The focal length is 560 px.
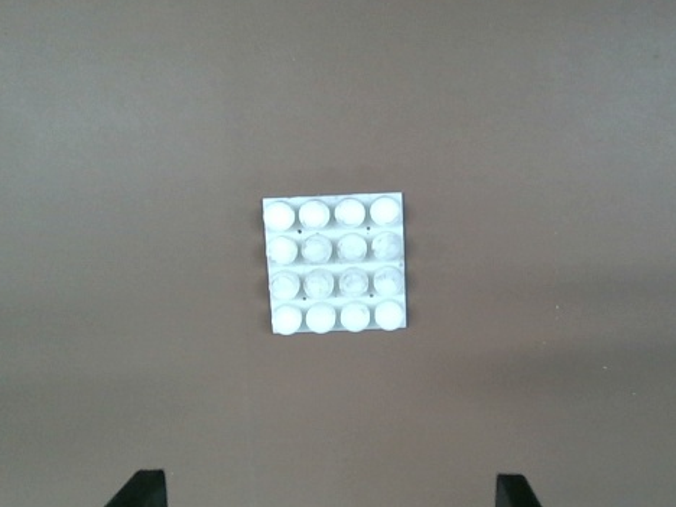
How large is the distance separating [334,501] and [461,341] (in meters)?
0.21

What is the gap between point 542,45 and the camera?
487mm

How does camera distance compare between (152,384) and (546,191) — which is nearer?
(546,191)

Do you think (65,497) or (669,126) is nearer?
(669,126)

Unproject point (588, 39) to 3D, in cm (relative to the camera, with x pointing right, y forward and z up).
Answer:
(22.0, 48.4, 18.7)

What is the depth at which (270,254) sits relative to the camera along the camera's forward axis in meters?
0.51

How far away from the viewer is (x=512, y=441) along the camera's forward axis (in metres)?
0.54

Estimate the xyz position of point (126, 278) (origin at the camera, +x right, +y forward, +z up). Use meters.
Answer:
(-0.198, 0.537, -0.024)

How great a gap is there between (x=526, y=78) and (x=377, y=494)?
0.42 metres

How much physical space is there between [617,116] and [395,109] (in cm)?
20.0

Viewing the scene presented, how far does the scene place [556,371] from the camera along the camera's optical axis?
1.734 feet

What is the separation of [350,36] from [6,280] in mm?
391

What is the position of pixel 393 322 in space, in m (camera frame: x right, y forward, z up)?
(0.052, 0.513, -0.064)

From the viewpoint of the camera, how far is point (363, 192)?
1.693ft

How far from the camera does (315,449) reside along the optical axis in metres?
0.55

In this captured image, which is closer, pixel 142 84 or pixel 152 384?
pixel 142 84

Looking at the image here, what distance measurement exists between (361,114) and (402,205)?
0.09 meters

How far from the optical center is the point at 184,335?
0.54 metres

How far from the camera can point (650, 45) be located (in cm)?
48.1

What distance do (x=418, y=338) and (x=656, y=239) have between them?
0.796ft

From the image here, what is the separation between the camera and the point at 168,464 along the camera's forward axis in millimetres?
563
